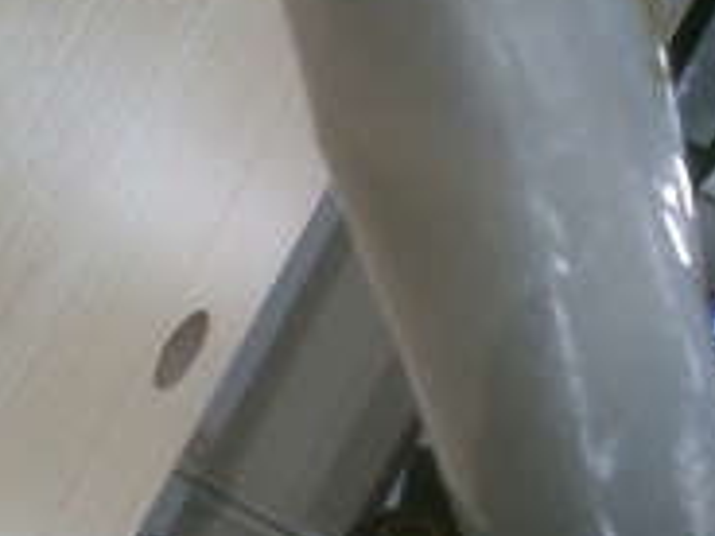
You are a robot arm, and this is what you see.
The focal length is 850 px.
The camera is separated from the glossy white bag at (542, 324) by 6.2 centimetres.
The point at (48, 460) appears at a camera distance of 40.6 centimetres.
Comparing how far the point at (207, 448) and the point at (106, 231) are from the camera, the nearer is the point at (106, 231).
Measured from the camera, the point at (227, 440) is 172.3 centimetres away.
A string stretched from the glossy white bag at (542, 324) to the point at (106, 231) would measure 31.7 centimetres.
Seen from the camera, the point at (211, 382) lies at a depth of 55.1 centimetres.
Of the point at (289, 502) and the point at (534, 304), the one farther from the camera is the point at (289, 502).
